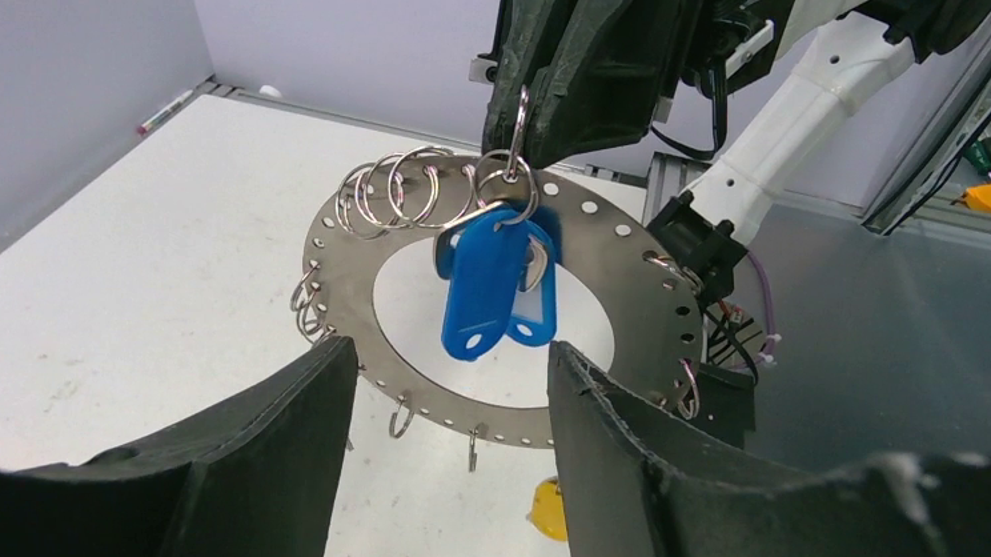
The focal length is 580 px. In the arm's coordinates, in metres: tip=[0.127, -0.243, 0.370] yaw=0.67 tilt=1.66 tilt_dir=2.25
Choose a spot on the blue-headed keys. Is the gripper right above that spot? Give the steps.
Blue-headed keys: pixel (482, 291)
Spot straight below the gripper: below the picture
Offset right in the picture ≈ 0.008 m
Offset up in the picture ≈ 0.018 m
Picture right, in the arm's axes = (cos(yaw), sin(yaw)) = (cos(0.67), sin(0.67)) = (0.784, 0.621)
Picture up, in the arm's axes = (-sin(yaw), cos(yaw)) = (-0.621, 0.784)
Move = offset right * picture right + offset up * picture up = 0.008 * (0.784, 0.621) + 0.018 * (-0.621, 0.784) = (-0.005, 0.019) m
Target = tip + move = (0.127, -0.243) + (-0.005, 0.019) = (0.122, -0.224) m
Length of the move = sqrt((-0.005)^2 + 0.019^2) = 0.01965 m
Lined up (within 0.02 m)? 0.01965 < 0.02, so yes
